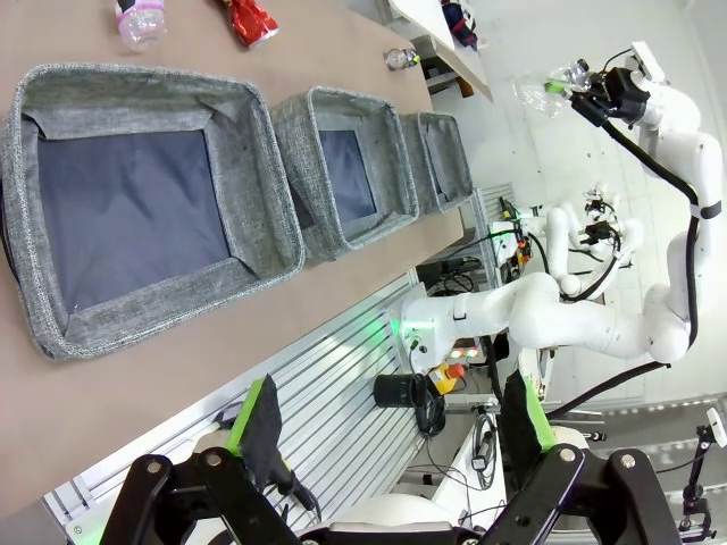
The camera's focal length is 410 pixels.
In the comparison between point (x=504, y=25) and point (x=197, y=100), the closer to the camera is point (x=197, y=100).
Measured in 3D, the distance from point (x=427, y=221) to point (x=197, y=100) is 65.2cm.
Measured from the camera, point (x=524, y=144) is 334.3cm away.
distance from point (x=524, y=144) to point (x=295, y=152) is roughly 336.7cm
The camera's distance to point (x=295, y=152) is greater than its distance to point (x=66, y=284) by 20.5cm.
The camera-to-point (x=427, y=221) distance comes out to 95.7cm.
